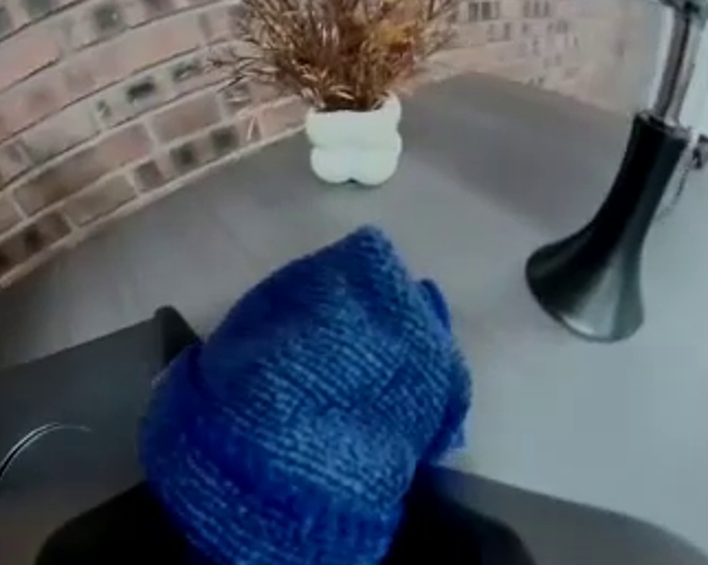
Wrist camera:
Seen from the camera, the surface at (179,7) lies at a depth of 34.5 centimetres.
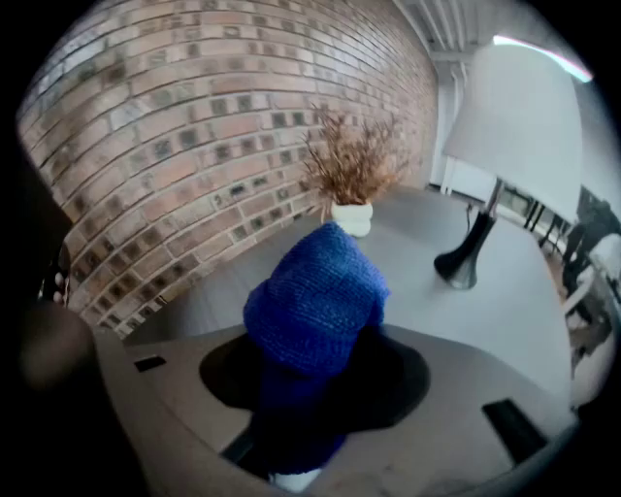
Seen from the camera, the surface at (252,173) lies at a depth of 39.6 centimetres.
